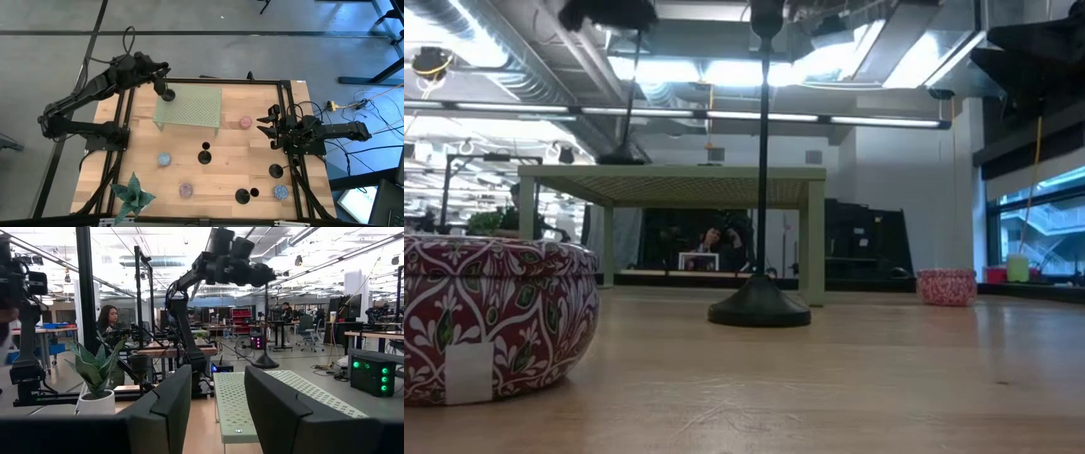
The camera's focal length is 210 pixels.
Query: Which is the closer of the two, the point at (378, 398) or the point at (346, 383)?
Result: point at (378, 398)
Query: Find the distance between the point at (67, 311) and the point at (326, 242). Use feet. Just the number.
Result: 20.5
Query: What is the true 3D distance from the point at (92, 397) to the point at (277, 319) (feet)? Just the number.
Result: 18.0
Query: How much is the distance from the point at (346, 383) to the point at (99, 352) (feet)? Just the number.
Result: 12.6
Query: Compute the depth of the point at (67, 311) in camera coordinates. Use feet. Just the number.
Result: 16.1
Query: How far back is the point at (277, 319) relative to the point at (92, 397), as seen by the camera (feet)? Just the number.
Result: 16.1
